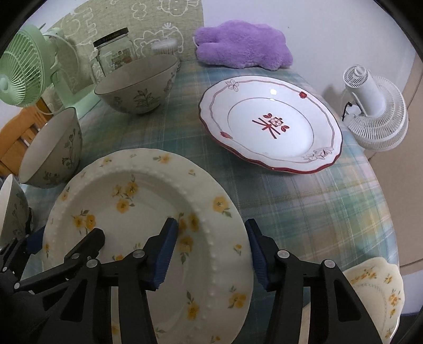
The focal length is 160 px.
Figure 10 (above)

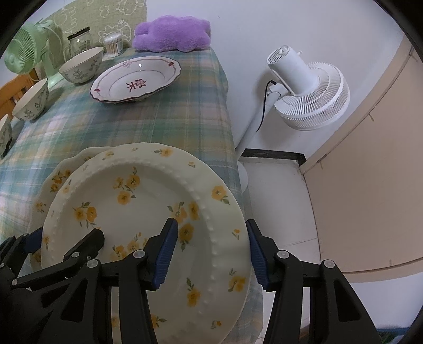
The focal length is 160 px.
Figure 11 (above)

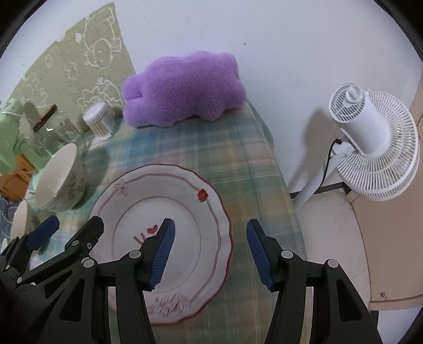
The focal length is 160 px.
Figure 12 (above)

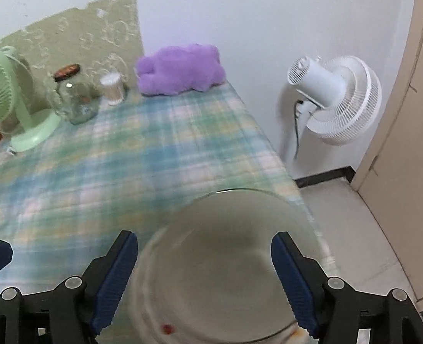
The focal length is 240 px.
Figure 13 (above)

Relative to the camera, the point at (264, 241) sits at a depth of 195 mm.
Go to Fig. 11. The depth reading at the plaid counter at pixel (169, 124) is 223 mm.
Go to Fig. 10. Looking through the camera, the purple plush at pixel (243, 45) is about 245 mm away.
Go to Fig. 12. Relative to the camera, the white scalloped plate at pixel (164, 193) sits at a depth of 191 mm.
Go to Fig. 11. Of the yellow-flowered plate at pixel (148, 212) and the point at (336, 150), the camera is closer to the yellow-flowered plate at pixel (148, 212).
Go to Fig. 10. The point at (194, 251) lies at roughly 110 mm from the camera.
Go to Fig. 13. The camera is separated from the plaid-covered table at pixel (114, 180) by 395 mm.
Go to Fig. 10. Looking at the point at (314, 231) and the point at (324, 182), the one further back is the point at (324, 182).
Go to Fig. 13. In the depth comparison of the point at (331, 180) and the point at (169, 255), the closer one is the point at (169, 255).
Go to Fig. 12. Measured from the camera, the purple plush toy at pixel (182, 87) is 223 mm away.
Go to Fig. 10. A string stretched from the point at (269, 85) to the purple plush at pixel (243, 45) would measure 143 mm.
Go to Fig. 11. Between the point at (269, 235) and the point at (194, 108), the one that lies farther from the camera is the point at (269, 235).
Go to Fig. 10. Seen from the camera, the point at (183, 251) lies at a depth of 116 mm.
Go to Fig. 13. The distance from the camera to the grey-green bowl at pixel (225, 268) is 186 mm.
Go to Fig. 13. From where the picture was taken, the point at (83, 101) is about 493 mm away.
